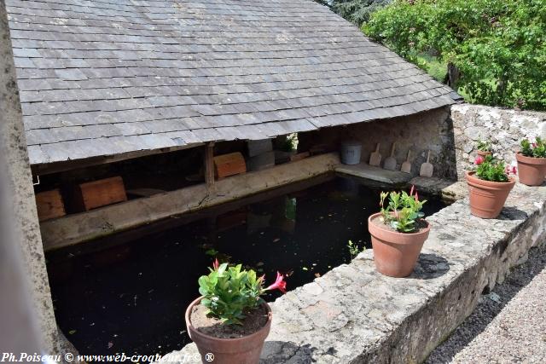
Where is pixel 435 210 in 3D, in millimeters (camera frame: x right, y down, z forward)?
(2957, 528, 7617)

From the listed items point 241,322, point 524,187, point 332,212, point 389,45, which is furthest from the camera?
point 389,45

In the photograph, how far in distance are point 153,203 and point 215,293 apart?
4962mm

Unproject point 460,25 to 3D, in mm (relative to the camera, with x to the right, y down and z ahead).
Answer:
(4106, -3442, 9180)

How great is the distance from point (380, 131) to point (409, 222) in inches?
253

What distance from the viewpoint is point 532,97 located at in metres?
8.17

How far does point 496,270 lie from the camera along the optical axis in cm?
457

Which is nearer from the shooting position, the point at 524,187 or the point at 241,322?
the point at 241,322

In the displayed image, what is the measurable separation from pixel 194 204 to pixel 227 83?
2.24 m

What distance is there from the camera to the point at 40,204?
6133 millimetres

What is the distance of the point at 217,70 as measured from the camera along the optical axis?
6.80 metres

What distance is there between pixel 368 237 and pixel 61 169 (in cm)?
462

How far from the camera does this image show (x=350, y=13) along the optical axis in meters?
19.3

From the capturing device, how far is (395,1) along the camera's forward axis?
1109cm

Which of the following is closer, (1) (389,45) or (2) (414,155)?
(2) (414,155)

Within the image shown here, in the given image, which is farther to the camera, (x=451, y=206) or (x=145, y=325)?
(x=451, y=206)

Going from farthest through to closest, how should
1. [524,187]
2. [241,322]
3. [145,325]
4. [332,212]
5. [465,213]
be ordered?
[332,212]
[524,187]
[465,213]
[145,325]
[241,322]

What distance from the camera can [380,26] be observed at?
10.6 metres

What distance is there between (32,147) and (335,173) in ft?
22.6

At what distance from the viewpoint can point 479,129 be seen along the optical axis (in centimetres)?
797

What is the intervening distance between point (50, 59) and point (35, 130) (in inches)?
68.3

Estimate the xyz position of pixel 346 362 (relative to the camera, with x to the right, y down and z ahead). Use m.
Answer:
(0.48, 1.17, 2.72)

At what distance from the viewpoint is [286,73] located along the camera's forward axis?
750 centimetres
